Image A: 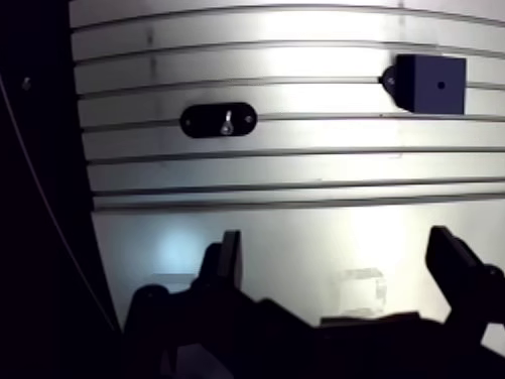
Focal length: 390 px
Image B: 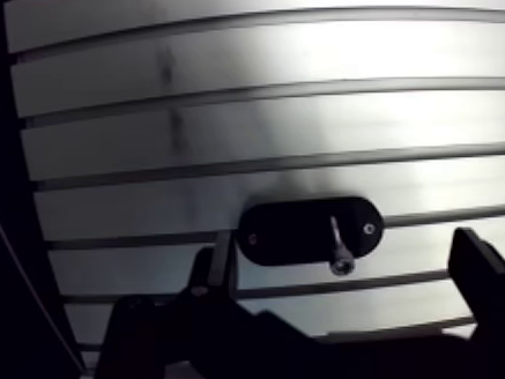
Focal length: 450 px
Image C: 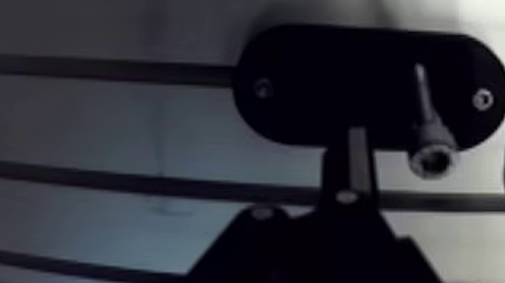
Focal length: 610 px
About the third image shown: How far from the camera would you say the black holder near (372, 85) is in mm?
Approximately 216 millimeters.
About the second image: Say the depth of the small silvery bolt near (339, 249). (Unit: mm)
I'd estimate 274 millimeters.
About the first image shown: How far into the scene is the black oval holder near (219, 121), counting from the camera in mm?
It's roughly 508 millimeters from the lens.
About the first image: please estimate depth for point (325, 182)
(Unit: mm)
Maybe 549 millimeters.
